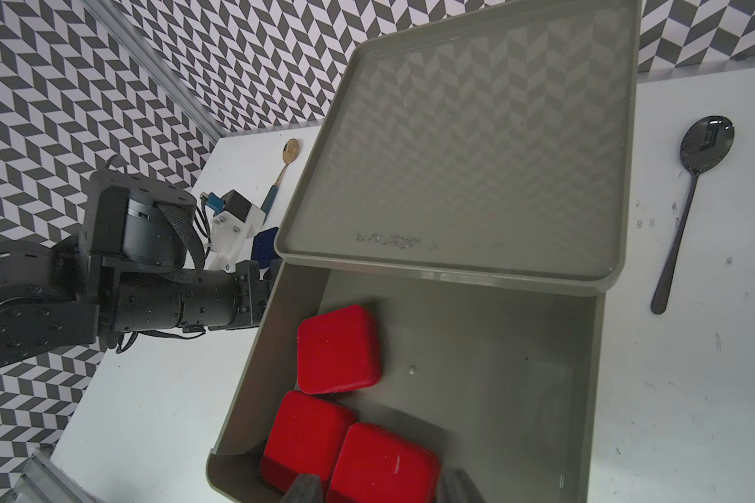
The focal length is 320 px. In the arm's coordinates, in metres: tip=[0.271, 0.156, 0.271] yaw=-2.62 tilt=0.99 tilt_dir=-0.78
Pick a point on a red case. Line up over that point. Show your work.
Red case: pixel (382, 489)
Spot straight below the gripper: (467, 478)
Error right in the picture ~ -0.031 m
Error up in the picture ~ -0.005 m
Picture right, in the arm's axes = (cos(yaw), sin(yaw)) = (cos(-2.62), sin(-2.62)) = (-0.867, -0.498)
Picture up, in the arm's axes = (-sin(yaw), cos(yaw)) = (0.498, -0.867)
Move = error right * picture right + error up * picture up = -0.031 * (-0.867, -0.498) + (-0.005) * (0.498, -0.867) = (0.024, 0.020) m
Target = tip + move = (0.271, 0.156) + (0.024, 0.020) = (0.295, 0.176) m
Length of the move = sqrt(0.024**2 + 0.020**2) = 0.031 m
Lined up before moving (within 0.02 m)? 0.031 >= 0.02, so no
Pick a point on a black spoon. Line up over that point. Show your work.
Black spoon: pixel (692, 197)
Spot straight below the gripper: (467, 478)
Error right in the picture ~ 0.252 m
Error up in the picture ~ 0.237 m
Picture right, in the arm's axes = (cos(yaw), sin(yaw)) = (cos(-2.62), sin(-2.62)) = (-0.867, -0.498)
Picture up, in the arm's axes = (-sin(yaw), cos(yaw)) = (0.498, -0.867)
Move = error right * picture right + error up * picture up = 0.252 * (-0.867, -0.498) + 0.237 * (0.498, -0.867) = (-0.100, -0.331) m
Target = tip + move = (0.271, 0.156) + (-0.100, -0.331) = (0.171, -0.175) m
Length of the move = sqrt((-0.100)**2 + (-0.331)**2) = 0.346 m
Lined up before moving (within 0.02 m)? 0.346 >= 0.02, so no
